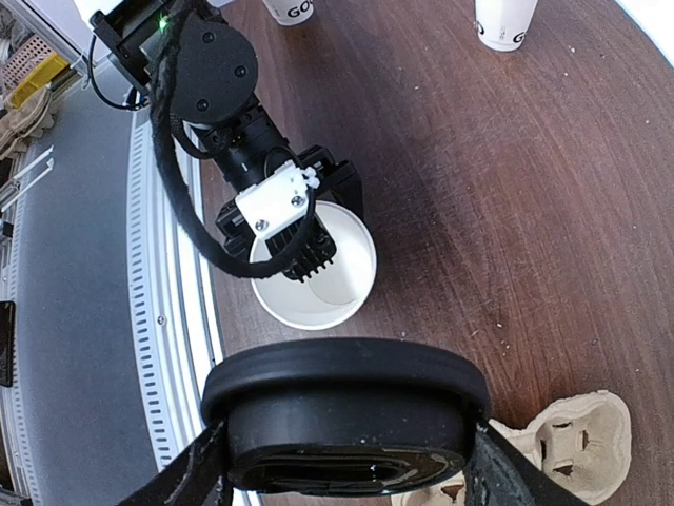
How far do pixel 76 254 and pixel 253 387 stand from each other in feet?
1.760

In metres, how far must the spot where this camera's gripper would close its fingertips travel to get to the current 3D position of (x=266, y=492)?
0.039

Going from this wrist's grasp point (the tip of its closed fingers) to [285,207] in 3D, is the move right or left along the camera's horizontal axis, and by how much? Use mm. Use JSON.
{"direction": "left", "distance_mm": 34}

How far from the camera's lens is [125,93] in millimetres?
521

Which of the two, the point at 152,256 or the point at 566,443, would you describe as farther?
the point at 152,256

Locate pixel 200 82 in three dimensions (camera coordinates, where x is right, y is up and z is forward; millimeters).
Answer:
(-74, 88, 164)

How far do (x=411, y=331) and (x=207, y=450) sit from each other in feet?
0.878

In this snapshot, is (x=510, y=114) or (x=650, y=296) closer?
(x=650, y=296)

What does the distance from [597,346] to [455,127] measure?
0.274 metres

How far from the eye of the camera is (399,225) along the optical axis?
35.1cm

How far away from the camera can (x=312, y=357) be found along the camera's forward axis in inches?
2.85

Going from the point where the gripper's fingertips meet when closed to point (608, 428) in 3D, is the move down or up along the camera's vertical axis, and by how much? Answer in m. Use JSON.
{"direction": "down", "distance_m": 0.100}

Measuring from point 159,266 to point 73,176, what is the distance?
306 mm

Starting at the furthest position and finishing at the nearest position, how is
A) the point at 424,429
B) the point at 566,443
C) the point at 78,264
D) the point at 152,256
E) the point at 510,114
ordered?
the point at 78,264, the point at 152,256, the point at 510,114, the point at 566,443, the point at 424,429

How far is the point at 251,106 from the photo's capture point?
0.239 metres

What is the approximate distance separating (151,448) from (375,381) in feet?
1.353

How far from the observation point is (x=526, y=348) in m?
0.293

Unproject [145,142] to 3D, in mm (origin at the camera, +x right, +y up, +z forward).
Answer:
(-295, 161, 466)

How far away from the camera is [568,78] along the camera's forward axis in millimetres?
353

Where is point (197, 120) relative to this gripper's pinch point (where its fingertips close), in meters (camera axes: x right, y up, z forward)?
(-0.078, 0.123, 0.077)

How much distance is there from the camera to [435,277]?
330mm

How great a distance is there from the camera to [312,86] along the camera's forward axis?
16.72 inches

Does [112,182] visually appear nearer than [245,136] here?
No

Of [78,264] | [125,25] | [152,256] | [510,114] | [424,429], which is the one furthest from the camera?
[78,264]

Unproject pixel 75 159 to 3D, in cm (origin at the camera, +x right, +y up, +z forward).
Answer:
(-48.3, 16.4, 50.9)

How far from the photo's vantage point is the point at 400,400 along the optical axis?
0.073 metres

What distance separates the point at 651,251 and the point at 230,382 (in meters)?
0.411
